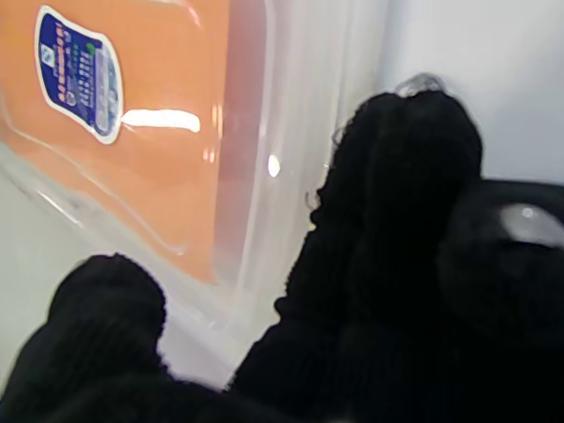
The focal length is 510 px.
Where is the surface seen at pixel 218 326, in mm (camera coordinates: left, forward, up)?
(21, 187, -40)

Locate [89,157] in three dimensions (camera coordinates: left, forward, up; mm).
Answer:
(71, 207, 20)

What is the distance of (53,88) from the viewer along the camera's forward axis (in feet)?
0.686

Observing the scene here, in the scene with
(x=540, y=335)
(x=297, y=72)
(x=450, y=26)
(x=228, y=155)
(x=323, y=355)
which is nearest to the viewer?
(x=540, y=335)

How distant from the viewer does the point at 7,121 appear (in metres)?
0.249

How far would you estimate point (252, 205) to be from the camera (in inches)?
6.03

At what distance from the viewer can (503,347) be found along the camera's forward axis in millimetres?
66

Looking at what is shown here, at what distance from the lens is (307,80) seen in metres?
0.127

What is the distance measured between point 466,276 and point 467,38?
0.060m

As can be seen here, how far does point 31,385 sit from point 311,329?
41mm

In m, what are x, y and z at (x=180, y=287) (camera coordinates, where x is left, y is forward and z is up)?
(0.036, 0.196, -0.028)

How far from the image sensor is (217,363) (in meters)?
0.194

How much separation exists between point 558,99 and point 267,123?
7.4 centimetres

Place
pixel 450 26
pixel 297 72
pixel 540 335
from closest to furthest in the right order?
pixel 540 335, pixel 450 26, pixel 297 72

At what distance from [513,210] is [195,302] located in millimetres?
145

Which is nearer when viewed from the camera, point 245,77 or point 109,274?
point 109,274

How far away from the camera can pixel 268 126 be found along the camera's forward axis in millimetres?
138

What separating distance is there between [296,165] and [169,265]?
79 millimetres

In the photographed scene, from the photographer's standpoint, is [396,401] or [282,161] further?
[282,161]

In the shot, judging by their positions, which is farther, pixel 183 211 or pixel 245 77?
pixel 183 211

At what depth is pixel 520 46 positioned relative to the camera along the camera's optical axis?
0.313 feet

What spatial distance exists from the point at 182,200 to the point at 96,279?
0.079m

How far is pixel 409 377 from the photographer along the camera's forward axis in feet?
0.240
